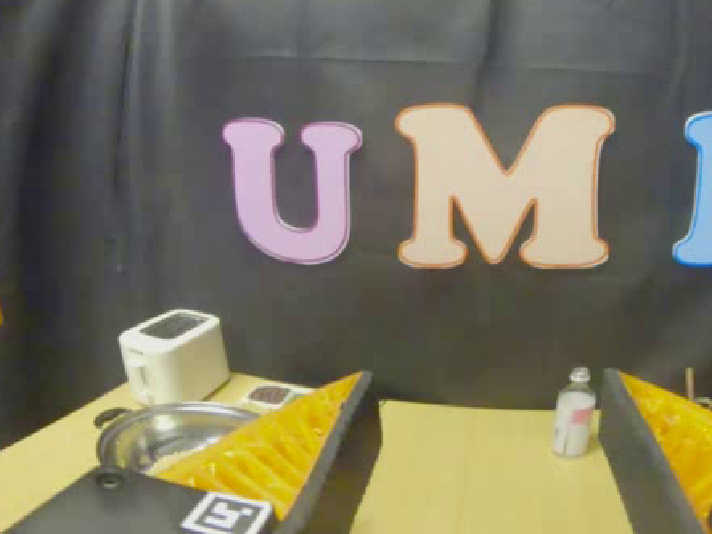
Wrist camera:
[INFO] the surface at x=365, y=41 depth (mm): 836
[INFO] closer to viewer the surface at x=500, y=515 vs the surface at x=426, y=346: surface at x=500, y=515
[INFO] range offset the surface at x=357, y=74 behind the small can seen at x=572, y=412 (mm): 117
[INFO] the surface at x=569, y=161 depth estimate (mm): 769
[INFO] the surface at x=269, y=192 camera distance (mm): 966
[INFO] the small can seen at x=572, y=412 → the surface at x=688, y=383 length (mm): 284
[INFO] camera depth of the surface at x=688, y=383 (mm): 810
